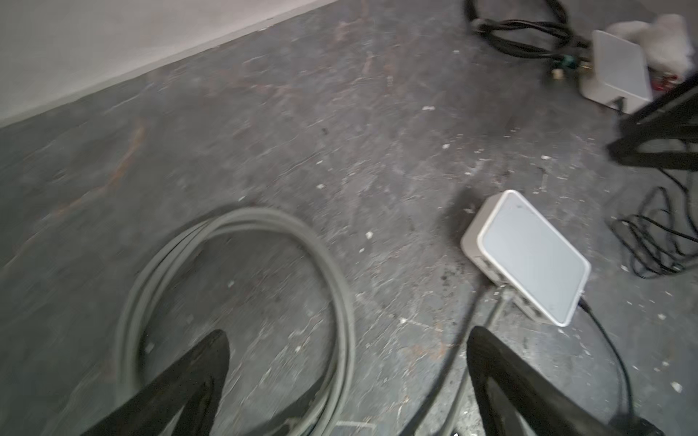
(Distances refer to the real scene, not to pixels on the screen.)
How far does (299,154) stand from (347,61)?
0.144m

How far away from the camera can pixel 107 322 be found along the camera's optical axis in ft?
0.661

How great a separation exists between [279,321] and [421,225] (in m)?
0.159

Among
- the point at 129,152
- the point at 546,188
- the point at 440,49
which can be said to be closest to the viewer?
the point at 129,152

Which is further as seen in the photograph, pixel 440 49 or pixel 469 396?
pixel 440 49

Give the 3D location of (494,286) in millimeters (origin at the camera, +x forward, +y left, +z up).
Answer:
(236, -141, -72)

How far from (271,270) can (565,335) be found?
27.8cm

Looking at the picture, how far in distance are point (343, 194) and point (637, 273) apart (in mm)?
312

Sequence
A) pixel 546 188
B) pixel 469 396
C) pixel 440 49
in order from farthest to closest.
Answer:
1. pixel 440 49
2. pixel 546 188
3. pixel 469 396

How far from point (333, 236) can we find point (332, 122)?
12.7 cm

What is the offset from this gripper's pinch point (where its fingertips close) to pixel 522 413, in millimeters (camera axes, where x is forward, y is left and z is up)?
(-27, -49, -2)

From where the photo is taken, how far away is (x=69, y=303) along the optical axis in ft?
0.668

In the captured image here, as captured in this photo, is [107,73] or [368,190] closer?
[368,190]

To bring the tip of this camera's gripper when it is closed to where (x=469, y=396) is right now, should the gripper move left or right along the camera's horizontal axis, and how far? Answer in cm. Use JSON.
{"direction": "right", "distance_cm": 10.1}

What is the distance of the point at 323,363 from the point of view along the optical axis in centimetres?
20.3

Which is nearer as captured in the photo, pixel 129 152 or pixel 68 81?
pixel 129 152

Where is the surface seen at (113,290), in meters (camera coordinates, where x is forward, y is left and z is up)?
(0.210, 0.202, -0.068)

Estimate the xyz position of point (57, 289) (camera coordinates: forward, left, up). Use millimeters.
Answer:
(207, 246, -66)

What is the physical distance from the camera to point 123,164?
0.248 metres

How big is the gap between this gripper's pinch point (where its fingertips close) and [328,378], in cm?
13.4

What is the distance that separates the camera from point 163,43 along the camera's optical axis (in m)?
0.305

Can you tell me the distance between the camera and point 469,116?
0.304 meters

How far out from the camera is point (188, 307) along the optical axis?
209mm

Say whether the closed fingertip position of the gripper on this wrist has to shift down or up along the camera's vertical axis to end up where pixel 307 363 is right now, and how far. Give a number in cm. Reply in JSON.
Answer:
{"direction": "down", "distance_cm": 7.0}

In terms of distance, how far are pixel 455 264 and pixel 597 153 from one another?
0.787 ft

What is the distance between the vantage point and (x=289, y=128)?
277 mm

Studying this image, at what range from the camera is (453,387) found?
0.670 ft
